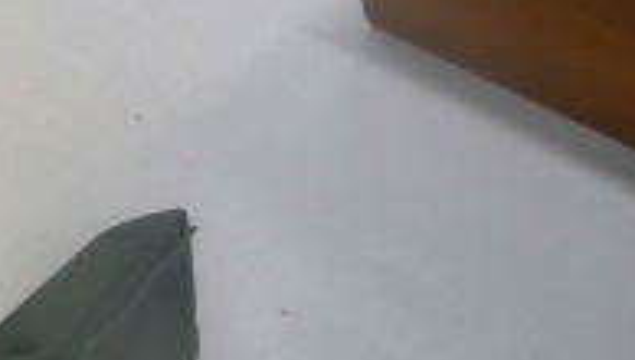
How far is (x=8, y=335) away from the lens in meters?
0.069

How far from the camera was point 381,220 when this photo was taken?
0.566ft

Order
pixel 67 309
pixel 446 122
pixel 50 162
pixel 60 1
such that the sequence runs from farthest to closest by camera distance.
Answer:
pixel 60 1
pixel 50 162
pixel 446 122
pixel 67 309

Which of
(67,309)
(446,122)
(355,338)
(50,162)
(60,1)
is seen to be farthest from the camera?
(60,1)

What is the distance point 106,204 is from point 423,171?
85mm

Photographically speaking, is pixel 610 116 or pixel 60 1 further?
pixel 60 1

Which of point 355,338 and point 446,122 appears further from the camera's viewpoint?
point 446,122

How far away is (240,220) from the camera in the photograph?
0.182 meters

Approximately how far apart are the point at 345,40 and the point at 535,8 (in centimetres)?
7.1

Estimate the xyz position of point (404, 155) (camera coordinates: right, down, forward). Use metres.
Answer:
(0.023, -0.006, 0.186)

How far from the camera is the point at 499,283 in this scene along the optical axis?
0.154 meters

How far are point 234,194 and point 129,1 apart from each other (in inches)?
4.36

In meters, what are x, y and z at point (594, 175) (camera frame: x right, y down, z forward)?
(0.068, -0.001, 0.168)

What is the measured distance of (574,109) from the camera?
0.179 metres

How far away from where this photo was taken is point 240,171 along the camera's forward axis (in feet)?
0.638

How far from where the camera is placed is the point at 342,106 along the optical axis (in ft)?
0.668

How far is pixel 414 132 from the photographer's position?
0.624 ft

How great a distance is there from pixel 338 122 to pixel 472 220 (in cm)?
5.1

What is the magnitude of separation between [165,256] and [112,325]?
15 mm

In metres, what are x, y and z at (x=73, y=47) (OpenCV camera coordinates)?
(-0.081, -0.044, 0.251)

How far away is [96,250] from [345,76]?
0.447 ft

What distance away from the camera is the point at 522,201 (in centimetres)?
16.7

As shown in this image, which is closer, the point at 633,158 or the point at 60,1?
the point at 633,158
